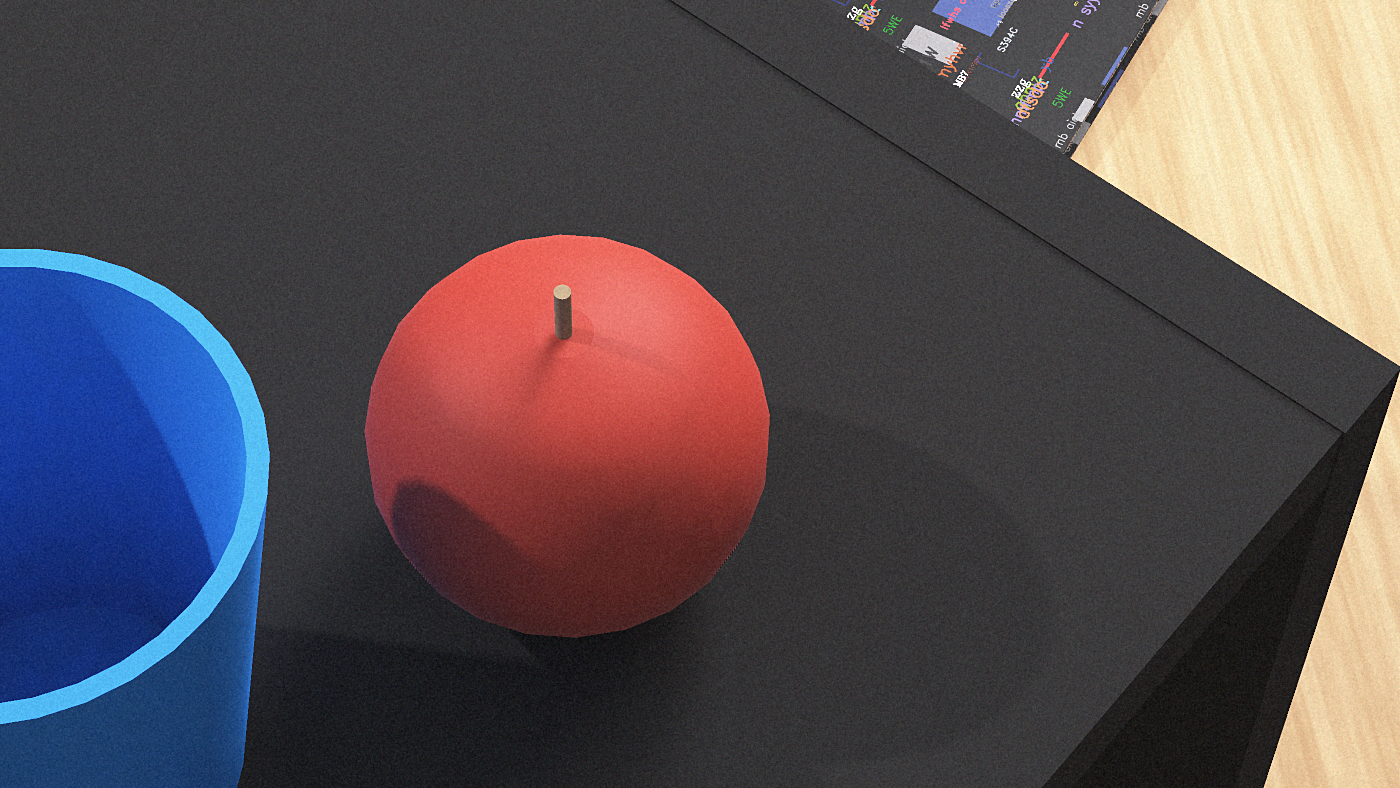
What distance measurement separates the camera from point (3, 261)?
1.545ft

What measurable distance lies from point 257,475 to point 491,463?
4.6 centimetres

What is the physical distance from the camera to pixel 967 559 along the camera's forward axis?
53.8cm

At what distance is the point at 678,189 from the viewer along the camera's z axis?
0.58 metres

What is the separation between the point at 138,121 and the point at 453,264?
6.1cm

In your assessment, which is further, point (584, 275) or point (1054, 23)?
point (1054, 23)

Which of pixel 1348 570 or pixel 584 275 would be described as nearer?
pixel 584 275

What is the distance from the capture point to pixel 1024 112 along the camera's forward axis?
3.161 feet

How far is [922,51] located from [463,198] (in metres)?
0.42

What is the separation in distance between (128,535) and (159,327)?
52 mm

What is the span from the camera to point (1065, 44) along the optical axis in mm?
977

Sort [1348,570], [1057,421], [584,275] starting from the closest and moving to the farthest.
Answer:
[584,275]
[1057,421]
[1348,570]

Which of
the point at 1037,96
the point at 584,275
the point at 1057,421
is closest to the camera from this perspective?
the point at 584,275

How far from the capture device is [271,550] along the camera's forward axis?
1.762 feet

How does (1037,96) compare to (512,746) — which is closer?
(512,746)

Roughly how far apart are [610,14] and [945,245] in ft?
0.24

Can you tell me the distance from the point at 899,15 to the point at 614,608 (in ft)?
1.66

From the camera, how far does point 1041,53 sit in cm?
97.5

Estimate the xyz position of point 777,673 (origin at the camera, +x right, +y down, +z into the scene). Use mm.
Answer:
(12, 43, 526)

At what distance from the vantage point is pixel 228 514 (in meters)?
0.48

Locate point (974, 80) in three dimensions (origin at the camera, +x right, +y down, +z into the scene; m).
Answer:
(0.077, -0.088, 0.970)

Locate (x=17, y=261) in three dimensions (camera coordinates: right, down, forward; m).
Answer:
(-0.093, -0.018, 0.471)

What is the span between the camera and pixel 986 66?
0.97m
